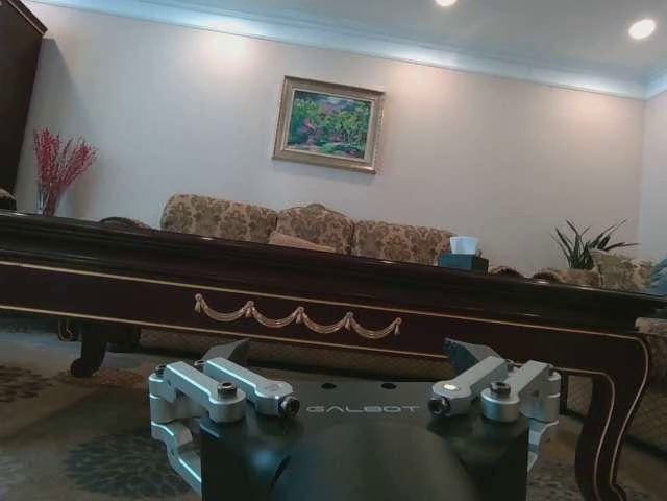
**How far from the camera would you say pixel [123, 184] is? I need it in centimeters. No need to be exact. Answer in JSON.**
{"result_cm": 304}

**pixel [182, 347] further from lens than pixel [314, 315]
Answer in JSON.**
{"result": true}

**Measure how far pixel [345, 170] and pixel [656, 99] are from each other. I need it in centimeters. No need to be exact. Answer in JSON.**
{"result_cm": 267}

**Tell me the distance from the viewpoint to pixel [656, 99]. I need it in centimeters. No need to be exact. Answer in JSON.**
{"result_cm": 335}

**How far away does pixel [345, 170] sit from the point where this was shot? I need it in centimeters. No need to be exact. Answer in JSON.**
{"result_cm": 319}

**dist pixel [182, 347] to pixel [285, 270]? I need it in centimeters. No need to be exact. Answer in JSON.**
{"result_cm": 135}

**Need depth of pixel [339, 342] from the camera. I need it in centimeters. No need to be exact. Answer in JSON.**
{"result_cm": 91}

**distance from pixel [339, 342] to pixel [123, 184]? I need it in centimeters. No need to be exact. Answer in JSON.**
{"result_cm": 273}

